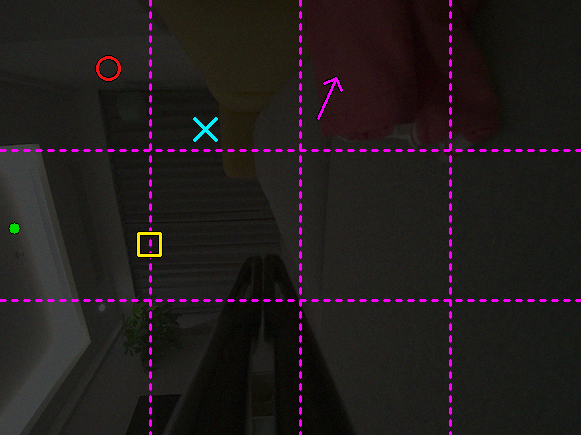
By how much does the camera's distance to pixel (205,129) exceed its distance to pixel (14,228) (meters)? 1.18 metres
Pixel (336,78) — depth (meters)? 0.22 metres
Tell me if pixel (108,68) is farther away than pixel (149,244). nope
